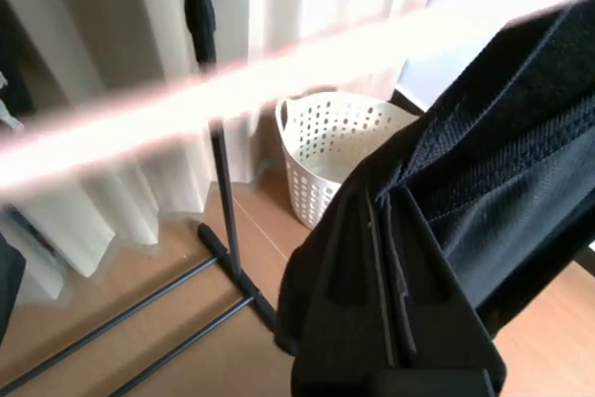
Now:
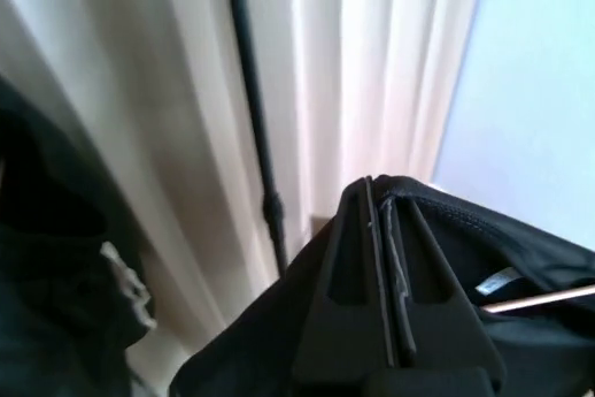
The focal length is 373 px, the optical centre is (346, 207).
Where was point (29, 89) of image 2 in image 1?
out of view
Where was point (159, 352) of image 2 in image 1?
[69, 214]
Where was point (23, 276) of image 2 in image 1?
out of view
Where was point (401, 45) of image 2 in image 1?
out of view
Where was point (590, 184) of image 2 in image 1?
hidden
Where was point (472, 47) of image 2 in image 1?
out of view
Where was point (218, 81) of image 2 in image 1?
out of view
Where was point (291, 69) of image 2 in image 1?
out of view
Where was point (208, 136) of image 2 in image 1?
out of view
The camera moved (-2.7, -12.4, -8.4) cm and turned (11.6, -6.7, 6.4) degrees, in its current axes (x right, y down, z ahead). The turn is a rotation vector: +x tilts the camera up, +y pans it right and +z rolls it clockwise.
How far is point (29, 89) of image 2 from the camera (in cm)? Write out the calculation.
Match in image 1: out of view, so can't triangulate
Estimated depth ~ 47.2 cm
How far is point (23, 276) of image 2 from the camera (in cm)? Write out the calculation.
Match in image 1: out of view, so can't triangulate
Estimated depth ~ 28.6 cm
